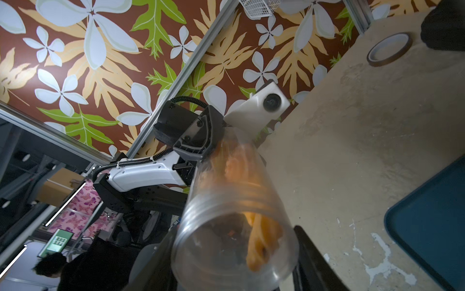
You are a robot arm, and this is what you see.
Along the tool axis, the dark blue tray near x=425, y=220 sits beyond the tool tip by 11.7 centimetres.
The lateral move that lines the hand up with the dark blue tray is 29.9 centimetres to the right.
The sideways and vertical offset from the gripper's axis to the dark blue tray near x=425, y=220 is 29.9 centimetres to the right and 12.3 centimetres down.
